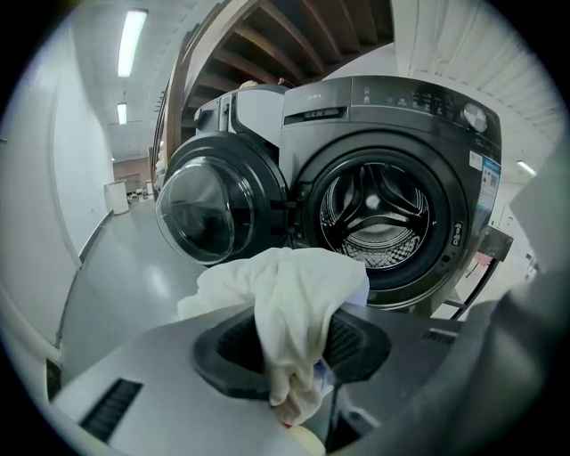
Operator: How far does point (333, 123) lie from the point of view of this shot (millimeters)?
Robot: 263 mm
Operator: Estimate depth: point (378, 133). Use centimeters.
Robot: 22.1 cm
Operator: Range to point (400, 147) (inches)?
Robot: 8.2 in
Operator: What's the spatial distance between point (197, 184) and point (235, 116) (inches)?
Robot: 20.2 in
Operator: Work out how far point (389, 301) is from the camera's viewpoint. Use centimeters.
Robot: 32.4 cm
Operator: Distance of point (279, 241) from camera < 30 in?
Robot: yes
